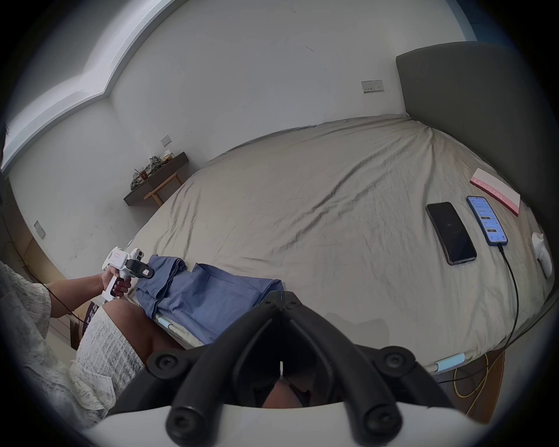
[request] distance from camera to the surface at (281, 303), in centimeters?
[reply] Maybe 8.3 cm.
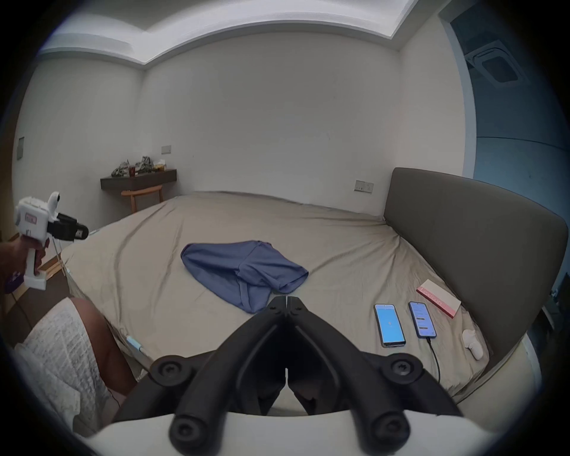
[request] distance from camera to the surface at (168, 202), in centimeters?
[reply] Maybe 121.2 cm.
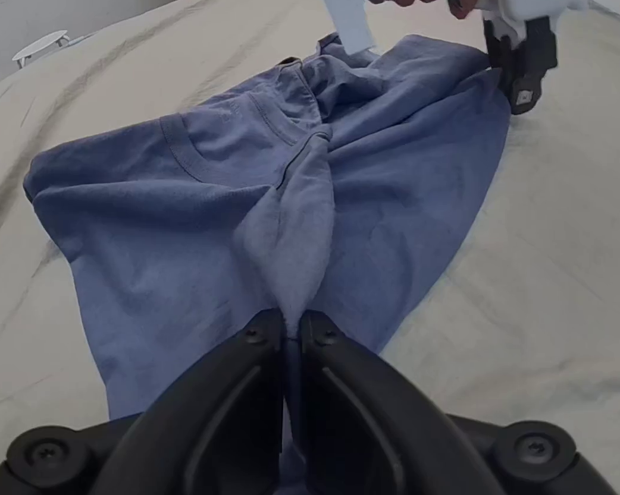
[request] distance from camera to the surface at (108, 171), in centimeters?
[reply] Maybe 22.4 cm.
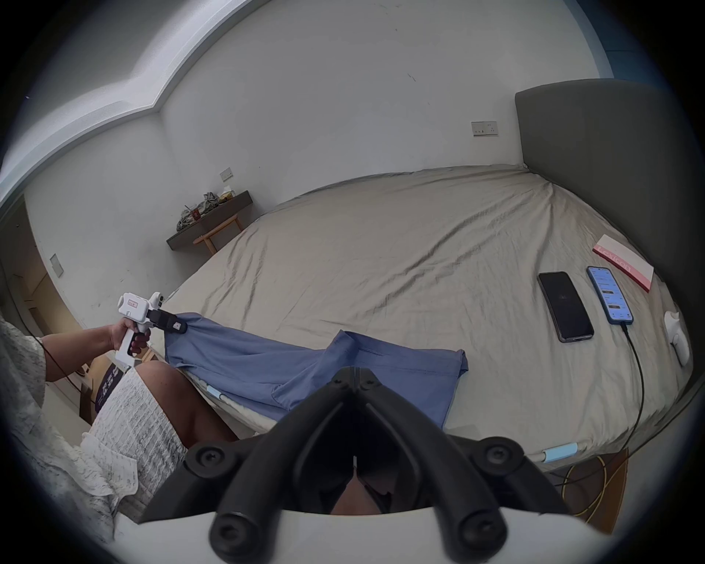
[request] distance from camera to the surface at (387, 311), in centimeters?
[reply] Maybe 37.4 cm.
